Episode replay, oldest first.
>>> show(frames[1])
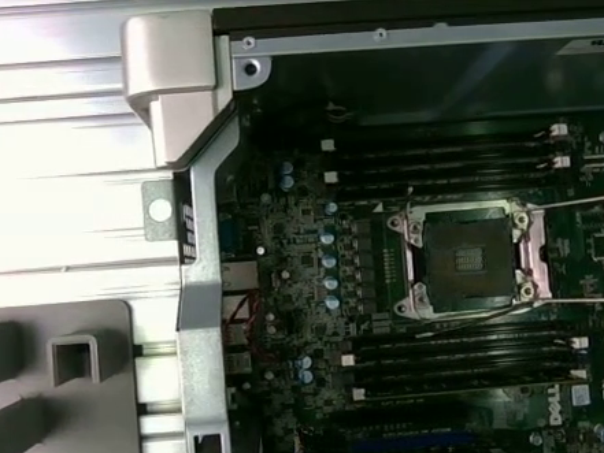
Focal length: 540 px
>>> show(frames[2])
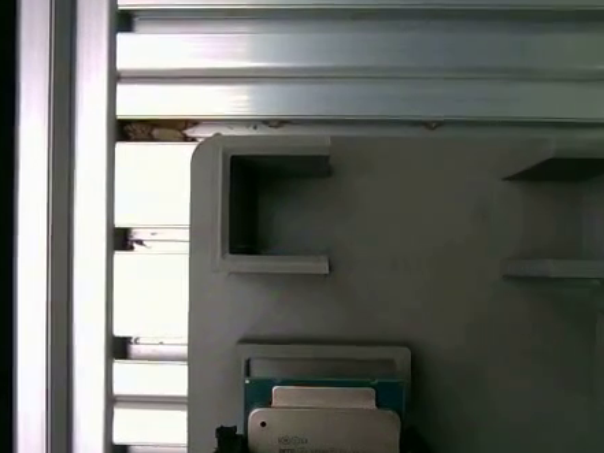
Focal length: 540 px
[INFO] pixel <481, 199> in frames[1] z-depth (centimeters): 35.9
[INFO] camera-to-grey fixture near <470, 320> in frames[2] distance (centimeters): 18.6
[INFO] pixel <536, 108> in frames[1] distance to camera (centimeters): 35.5
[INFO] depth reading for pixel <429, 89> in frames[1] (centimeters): 29.3
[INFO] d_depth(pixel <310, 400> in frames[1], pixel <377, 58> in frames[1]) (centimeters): 11.9
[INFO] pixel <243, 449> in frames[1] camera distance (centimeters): 26.8
